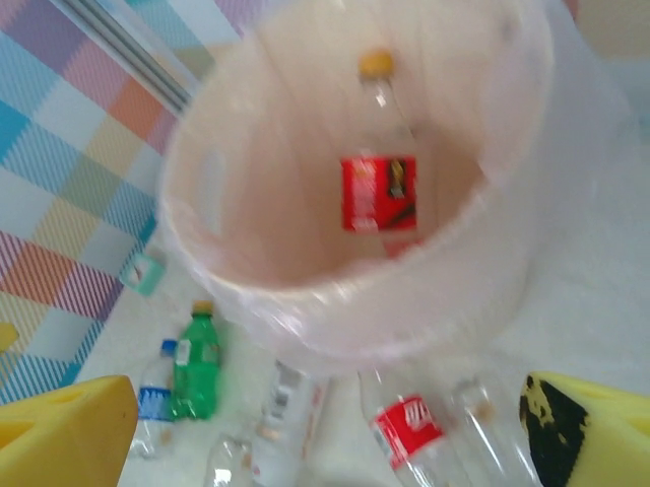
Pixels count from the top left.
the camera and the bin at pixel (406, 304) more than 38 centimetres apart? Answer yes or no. no
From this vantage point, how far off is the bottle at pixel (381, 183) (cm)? approx. 34.5 centimetres
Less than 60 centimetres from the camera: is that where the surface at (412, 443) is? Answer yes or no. yes
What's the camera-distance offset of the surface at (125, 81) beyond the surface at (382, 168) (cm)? approx. 39.4 centimetres
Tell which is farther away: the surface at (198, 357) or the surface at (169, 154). the surface at (198, 357)
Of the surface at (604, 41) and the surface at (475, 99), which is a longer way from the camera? the surface at (604, 41)
